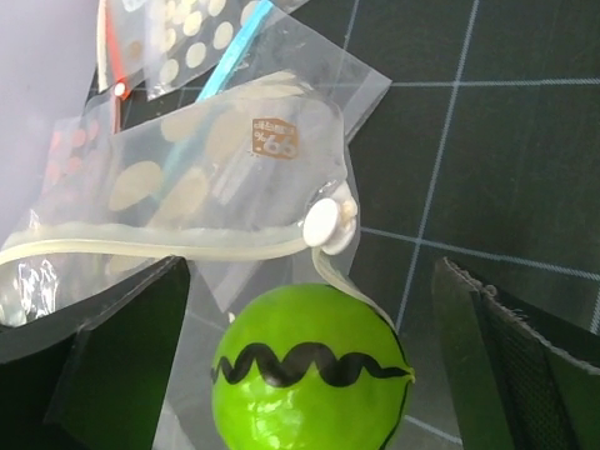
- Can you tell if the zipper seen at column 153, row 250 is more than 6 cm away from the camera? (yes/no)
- yes
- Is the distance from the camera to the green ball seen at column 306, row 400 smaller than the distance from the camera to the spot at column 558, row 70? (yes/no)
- yes
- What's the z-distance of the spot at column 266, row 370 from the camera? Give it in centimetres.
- 17.4 cm
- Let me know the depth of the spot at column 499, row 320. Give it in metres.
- 0.097 m
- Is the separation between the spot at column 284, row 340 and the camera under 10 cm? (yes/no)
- no
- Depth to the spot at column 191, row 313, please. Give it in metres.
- 0.445 m
